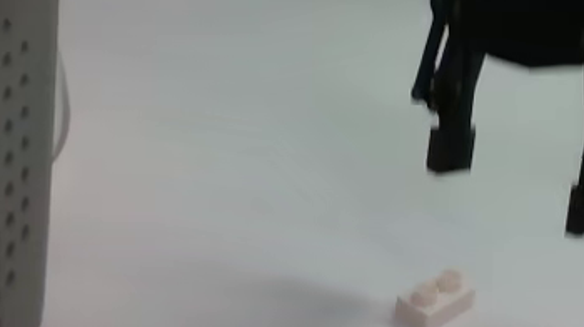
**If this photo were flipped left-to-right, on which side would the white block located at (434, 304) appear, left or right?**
left

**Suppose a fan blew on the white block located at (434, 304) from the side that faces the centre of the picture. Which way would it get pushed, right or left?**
right

